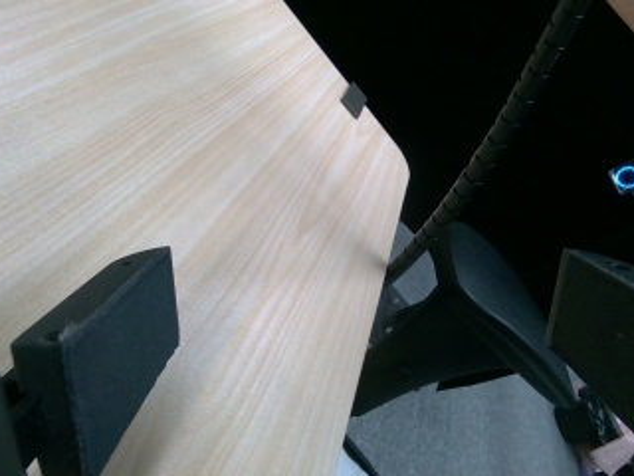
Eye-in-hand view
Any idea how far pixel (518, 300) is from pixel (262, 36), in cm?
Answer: Just about 30.0cm.
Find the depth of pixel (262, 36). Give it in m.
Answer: Estimated at 0.301m.
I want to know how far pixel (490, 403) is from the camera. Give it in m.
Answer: Close to 1.599m.
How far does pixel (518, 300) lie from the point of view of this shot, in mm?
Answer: Close to 374mm.
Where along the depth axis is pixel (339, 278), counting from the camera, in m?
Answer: I'd estimate 0.243m.
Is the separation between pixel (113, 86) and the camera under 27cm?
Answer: yes
